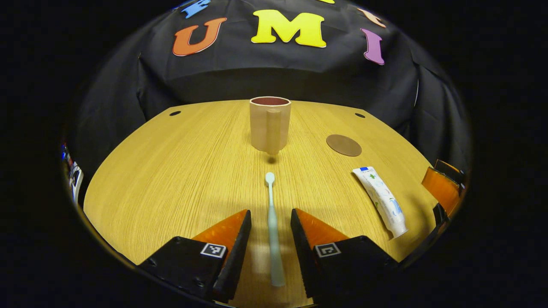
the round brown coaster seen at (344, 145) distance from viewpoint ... 29.2cm
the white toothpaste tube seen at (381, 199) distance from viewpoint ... 14.5cm
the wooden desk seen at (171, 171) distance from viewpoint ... 19.9cm
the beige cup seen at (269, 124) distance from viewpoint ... 19.2cm
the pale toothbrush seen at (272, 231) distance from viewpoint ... 13.3cm
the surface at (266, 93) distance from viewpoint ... 56.6cm
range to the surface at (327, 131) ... 34.7cm
